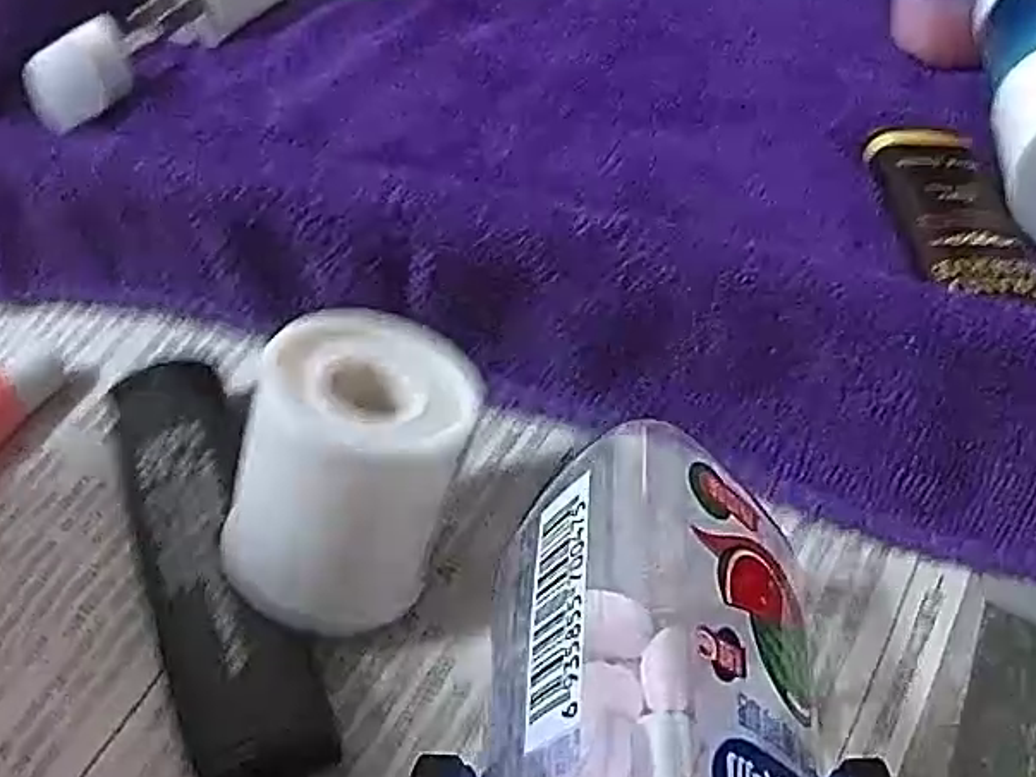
In this photo, the way the purple towel near (576, 152) must go, left or right, to reach the white cylinder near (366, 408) is left.
Toward the white cylinder, the purple towel near (576, 152) must move in the image in this vertical direction: down.
the purple towel near (576, 152) is the destination; in depth from the camera, the white cylinder goes farther
